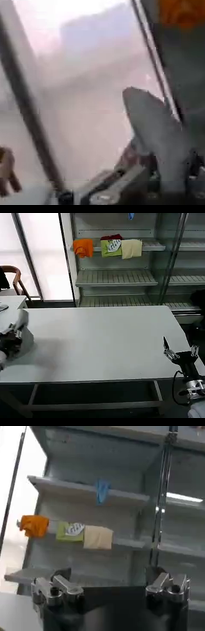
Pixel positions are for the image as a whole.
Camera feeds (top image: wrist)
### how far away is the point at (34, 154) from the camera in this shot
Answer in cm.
approx. 189.6 cm

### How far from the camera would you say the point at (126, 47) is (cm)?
approx. 169.4 cm

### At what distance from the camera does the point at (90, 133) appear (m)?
approx. 1.828 m

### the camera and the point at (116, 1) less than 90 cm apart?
no

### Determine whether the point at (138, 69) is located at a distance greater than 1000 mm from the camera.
yes

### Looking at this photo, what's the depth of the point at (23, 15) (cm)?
approx. 173.2 cm

